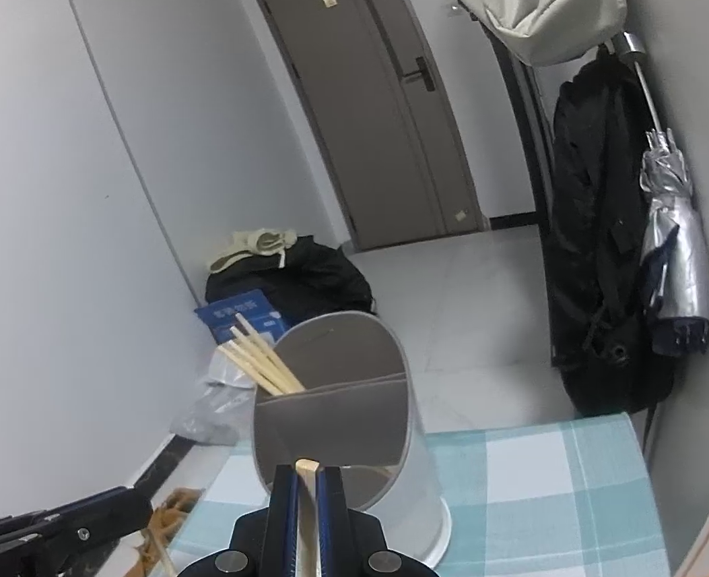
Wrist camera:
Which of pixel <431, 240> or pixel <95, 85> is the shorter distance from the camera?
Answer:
Pixel <95, 85>.
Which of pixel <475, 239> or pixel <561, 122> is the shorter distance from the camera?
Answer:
Pixel <561, 122>.
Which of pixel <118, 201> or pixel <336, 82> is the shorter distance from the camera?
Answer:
Pixel <118, 201>.
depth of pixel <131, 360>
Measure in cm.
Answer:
The camera is 110.3 cm from pixel <131, 360>.
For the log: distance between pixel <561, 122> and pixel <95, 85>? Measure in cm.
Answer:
About 139.9 cm.
